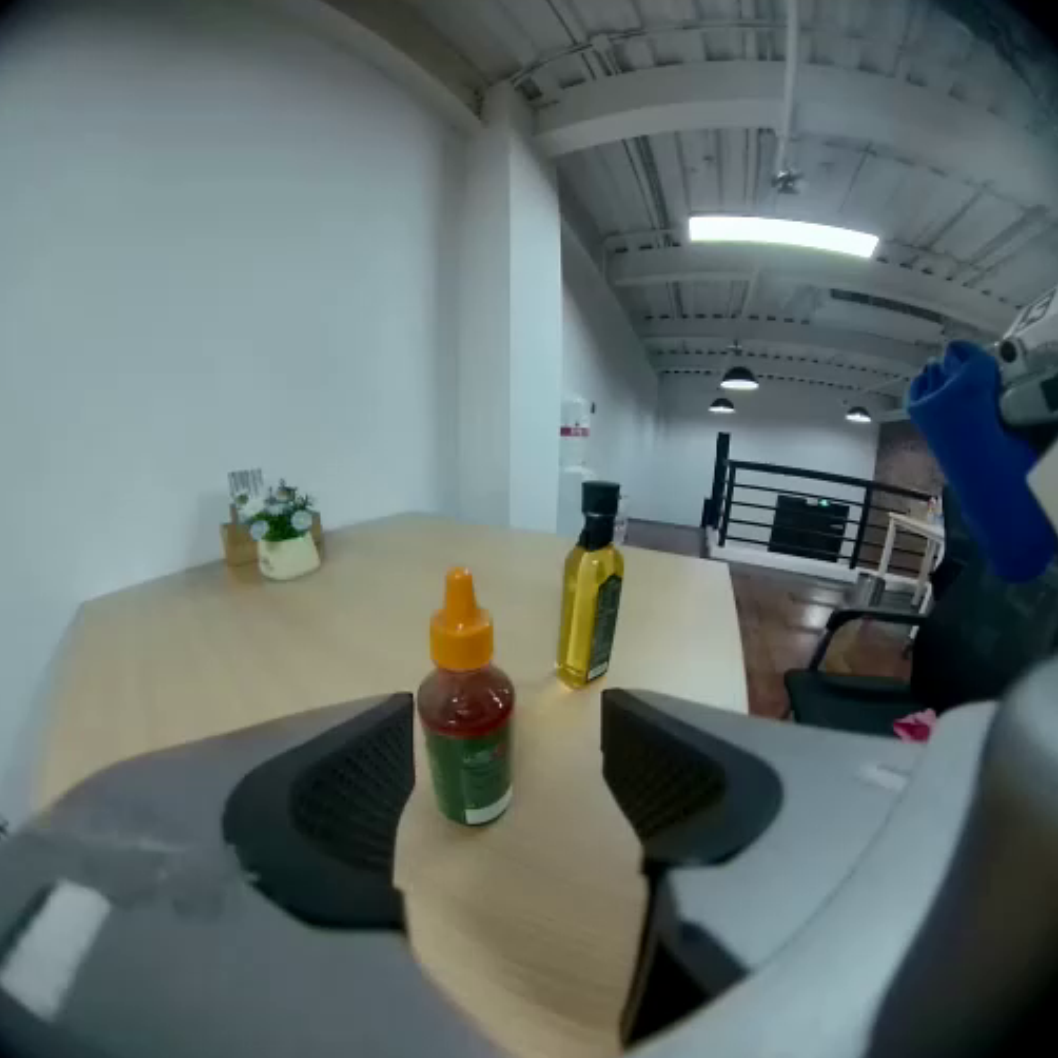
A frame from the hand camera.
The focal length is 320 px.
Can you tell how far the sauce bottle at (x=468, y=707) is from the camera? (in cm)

14.4 centimetres

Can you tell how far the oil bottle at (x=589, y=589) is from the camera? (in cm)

27.0 centimetres

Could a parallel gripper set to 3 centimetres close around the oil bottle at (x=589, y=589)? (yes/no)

no

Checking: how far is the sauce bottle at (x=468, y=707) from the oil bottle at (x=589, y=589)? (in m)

0.161 metres

